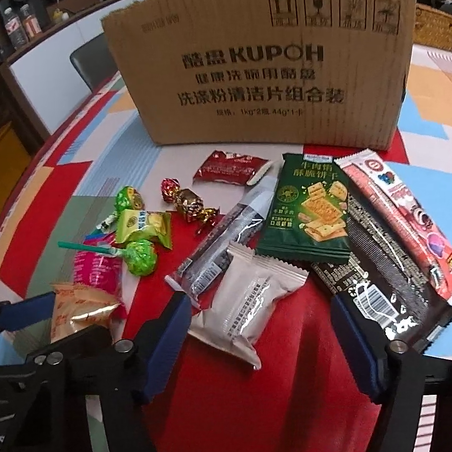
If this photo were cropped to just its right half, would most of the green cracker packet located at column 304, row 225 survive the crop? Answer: Yes
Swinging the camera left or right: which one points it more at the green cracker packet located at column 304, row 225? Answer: Right
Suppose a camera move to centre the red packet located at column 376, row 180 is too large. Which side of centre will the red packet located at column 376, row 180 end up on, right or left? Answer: Left
